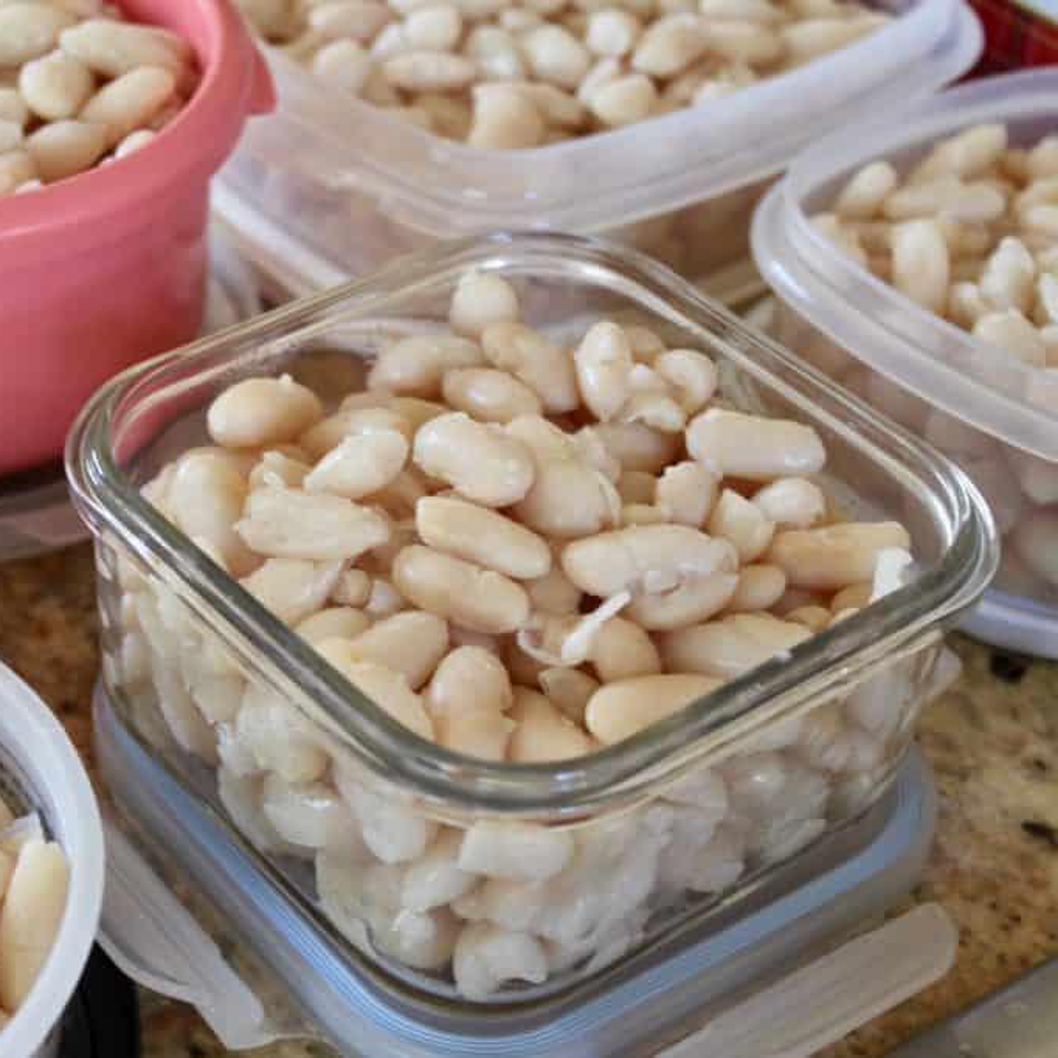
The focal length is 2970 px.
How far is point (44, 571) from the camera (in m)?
0.456
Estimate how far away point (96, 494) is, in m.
0.381
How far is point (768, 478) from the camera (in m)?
0.397
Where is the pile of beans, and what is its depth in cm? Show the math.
Position in the image: (515, 630)
Endpoints: (121, 585), (916, 674)
Size in pixels = √((916 - 121)² + (674 - 585)²) = 800 px
True size ≈ 10.1 cm
Depth = focal length · true size / size in pixels = 2970 · 10.1 / 800 = 37.5 cm
